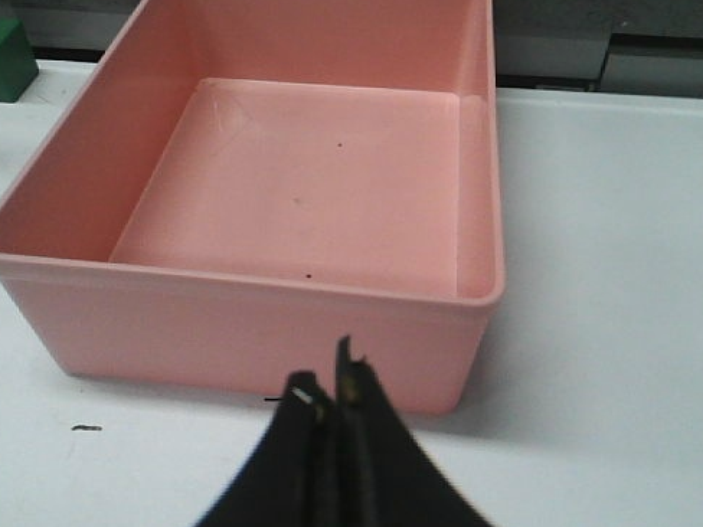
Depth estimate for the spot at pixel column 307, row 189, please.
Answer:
The estimated depth of the spot at pixel column 307, row 189 from the camera is 495 mm.
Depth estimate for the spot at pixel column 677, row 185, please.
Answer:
The estimated depth of the spot at pixel column 677, row 185 from the camera is 505 mm.
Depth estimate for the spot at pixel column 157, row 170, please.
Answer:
The estimated depth of the spot at pixel column 157, row 170 from the camera is 506 mm.
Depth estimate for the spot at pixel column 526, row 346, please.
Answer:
The estimated depth of the spot at pixel column 526, row 346 from the camera is 411 mm.
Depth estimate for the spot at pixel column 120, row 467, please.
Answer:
The estimated depth of the spot at pixel column 120, row 467 from the camera is 357 mm.
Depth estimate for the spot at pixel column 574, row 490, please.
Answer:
The estimated depth of the spot at pixel column 574, row 490 from the camera is 354 mm.
